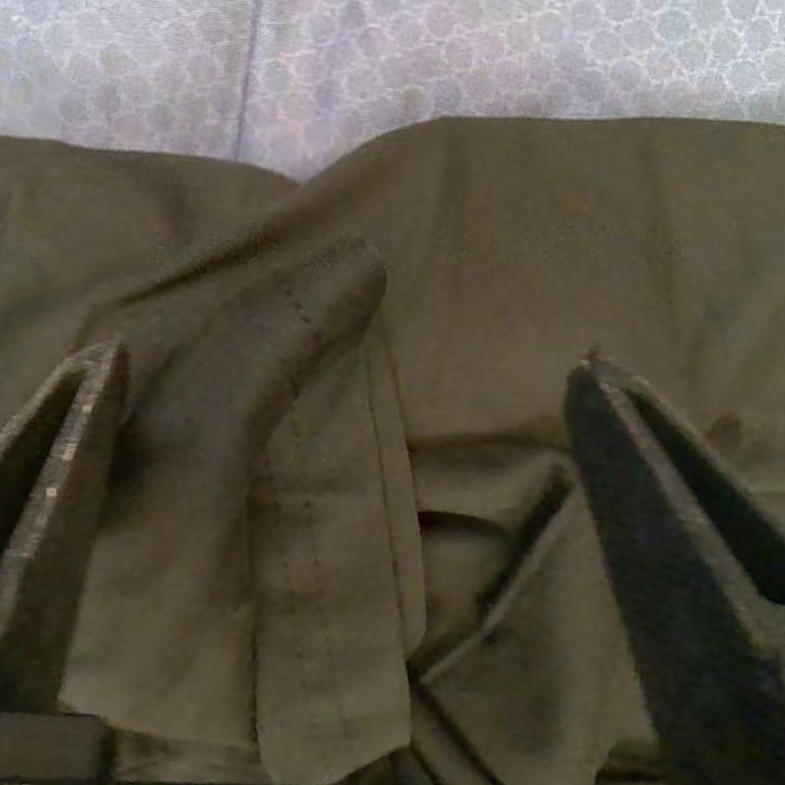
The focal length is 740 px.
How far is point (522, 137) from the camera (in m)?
0.167
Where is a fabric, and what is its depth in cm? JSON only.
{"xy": [264, 69], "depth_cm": 16.7}
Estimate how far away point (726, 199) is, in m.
0.173
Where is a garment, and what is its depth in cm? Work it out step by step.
Location: (707, 222)
Edge pixels: (392, 749), (398, 131)
Size in the image = sqrt((398 - 392)^2 + (749 - 131)^2) = 618 px
True size ≈ 13.7 cm
Distance from the camera = focal length * true size / size in the image = 740 * 13.7 / 618 = 16.4 cm
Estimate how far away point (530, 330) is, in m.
0.168
